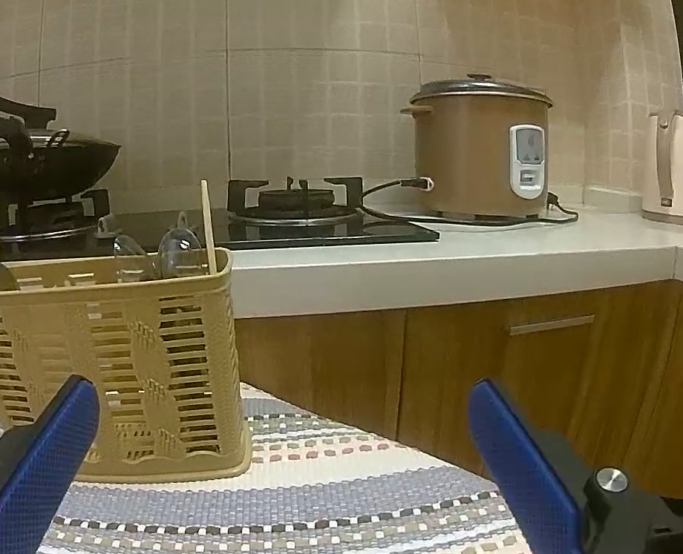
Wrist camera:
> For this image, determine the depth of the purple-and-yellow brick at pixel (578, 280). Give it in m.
I can't tell, because I don't see any purple-and-yellow brick.
> Where in the image can you see the brown rice cooker?
(481, 150)
> Estimate how far the tan slotted utensil basket at pixel (118, 354) lies from pixel (269, 329) in the physical scene. Give it in m.
~0.213 m
